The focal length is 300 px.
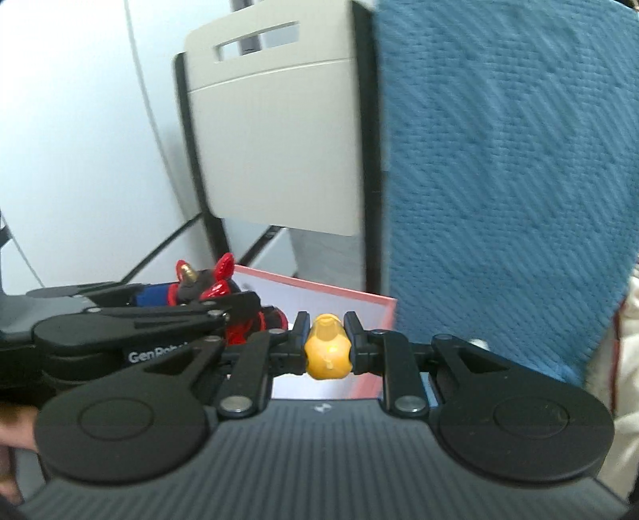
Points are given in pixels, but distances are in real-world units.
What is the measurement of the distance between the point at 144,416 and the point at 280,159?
0.40 meters

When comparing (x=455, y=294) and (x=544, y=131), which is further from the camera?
(x=455, y=294)

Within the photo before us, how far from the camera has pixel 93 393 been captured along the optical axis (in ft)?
0.15

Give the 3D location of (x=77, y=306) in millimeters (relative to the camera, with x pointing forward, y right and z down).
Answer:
(113, -129, 31)

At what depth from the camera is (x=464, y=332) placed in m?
0.39

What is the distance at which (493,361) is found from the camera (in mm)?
69

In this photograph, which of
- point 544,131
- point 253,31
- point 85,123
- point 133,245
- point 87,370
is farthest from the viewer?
point 133,245

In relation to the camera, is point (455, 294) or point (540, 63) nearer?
point (540, 63)

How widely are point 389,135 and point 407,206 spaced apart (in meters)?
0.08

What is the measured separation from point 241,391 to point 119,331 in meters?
0.06

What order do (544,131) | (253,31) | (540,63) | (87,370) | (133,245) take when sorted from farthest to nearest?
(133,245) > (253,31) > (544,131) > (540,63) > (87,370)

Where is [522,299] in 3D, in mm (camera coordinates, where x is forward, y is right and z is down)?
(329, 265, 69)

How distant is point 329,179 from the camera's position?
0.39 m

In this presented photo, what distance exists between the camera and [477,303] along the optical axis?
361 millimetres

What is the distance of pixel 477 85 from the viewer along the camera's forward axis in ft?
0.78

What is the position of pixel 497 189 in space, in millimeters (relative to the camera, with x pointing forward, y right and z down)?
(280, 188, -64)

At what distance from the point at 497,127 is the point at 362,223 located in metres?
0.21

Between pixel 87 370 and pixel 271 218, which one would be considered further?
pixel 271 218

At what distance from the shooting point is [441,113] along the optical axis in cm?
26.6

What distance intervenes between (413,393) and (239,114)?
1.437 feet

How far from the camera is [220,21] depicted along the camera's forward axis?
13.15 inches

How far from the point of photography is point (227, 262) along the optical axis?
0.19m

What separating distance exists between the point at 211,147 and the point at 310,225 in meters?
0.22
